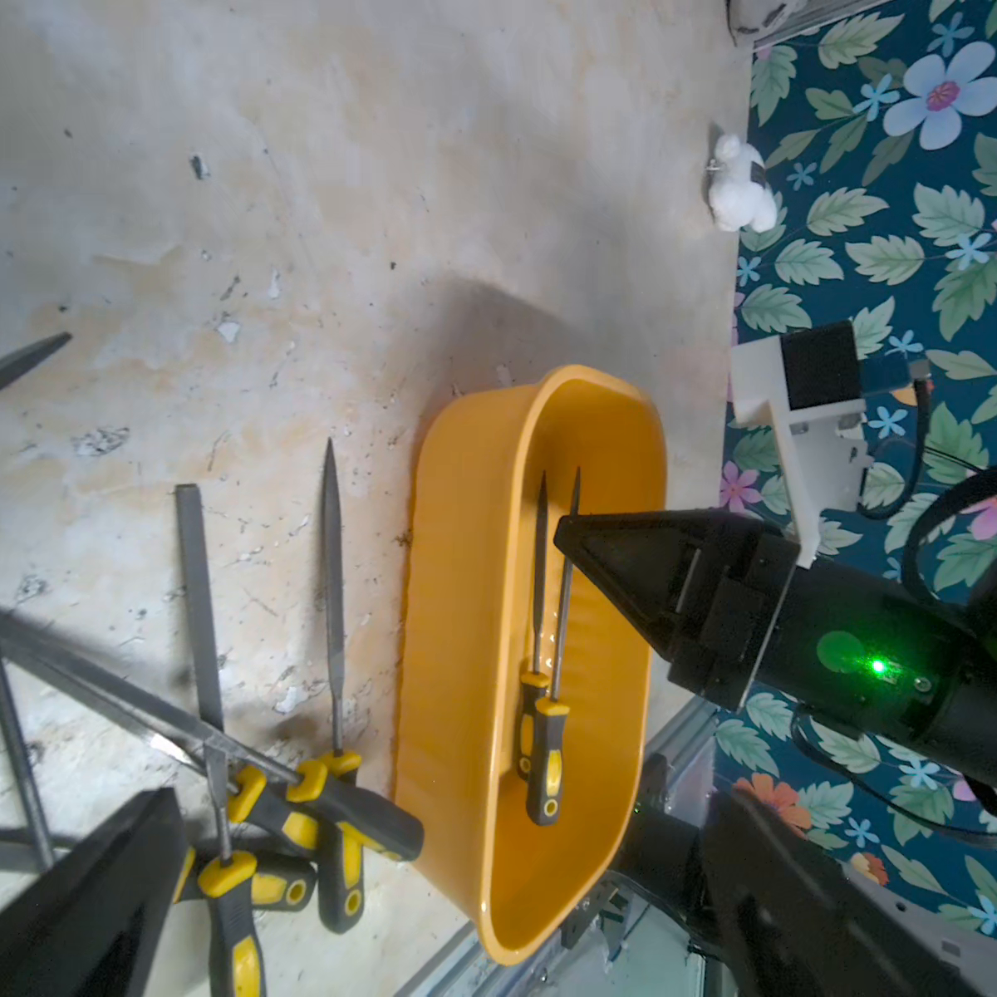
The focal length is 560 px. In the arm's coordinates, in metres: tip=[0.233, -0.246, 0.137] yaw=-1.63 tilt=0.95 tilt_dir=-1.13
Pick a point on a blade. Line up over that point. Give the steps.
Blade: pixel (331, 486)
Spot straight below the gripper: (139, 655)
Gap right in the image ≈ 0.071 m
Gap up in the image ≈ 0.047 m
Image right, in the arm's axes = (cos(yaw), sin(yaw)) = (cos(-1.63), sin(-1.63)) = (-0.059, -0.998)
Image up, in the arm's axes = (-sin(yaw), cos(yaw)) = (0.998, -0.059)
Move = gap right × image right + gap up × image up = 0.071 × (-0.059, -0.998) + 0.047 × (0.998, -0.059) = (0.043, -0.074) m
Target = tip + move = (0.233, -0.246) + (0.043, -0.074) = (0.276, -0.320) m
Length of the move = √(0.043² + (-0.074)²) = 0.086 m
Lined up already (within 0.02 m)? 0.086 ≥ 0.02, so no
